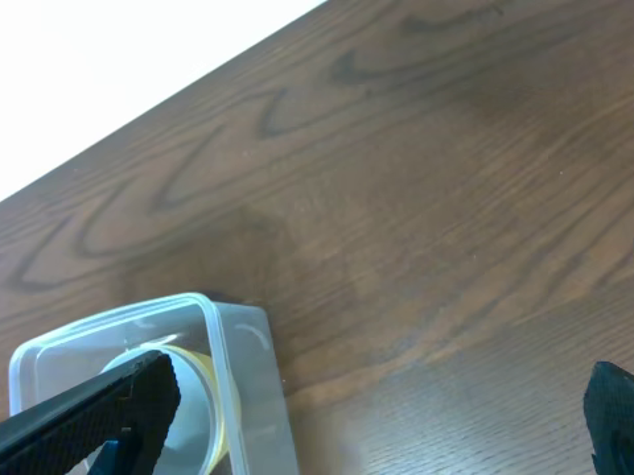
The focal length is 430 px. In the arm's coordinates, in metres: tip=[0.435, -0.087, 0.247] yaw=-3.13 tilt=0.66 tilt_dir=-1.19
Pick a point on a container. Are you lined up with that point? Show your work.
Container: pixel (213, 334)
Going straight down, the gripper lands at: (465, 337)
Gap right in the image ≈ -0.159 m
Gap up in the image ≈ 0.004 m
Image right, in the arm's axes = (cos(yaw), sin(yaw)) = (cos(-3.13), sin(-3.13)) = (-1.000, -0.012)
Image up, in the arm's axes = (-sin(yaw), cos(yaw)) = (0.012, -1.000)
Move = gap right × image right + gap up × image up = -0.159 × (-1.000, -0.012) + 0.004 × (0.012, -1.000) = (0.159, -0.002) m
New position = tip + move = (0.435, -0.087) + (0.159, -0.002) = (0.594, -0.089) m
Length of the move = √(0.159² + (-0.002)²) = 0.159 m
Lined up (within 0.02 m)? 0.159 ≥ 0.02, so no
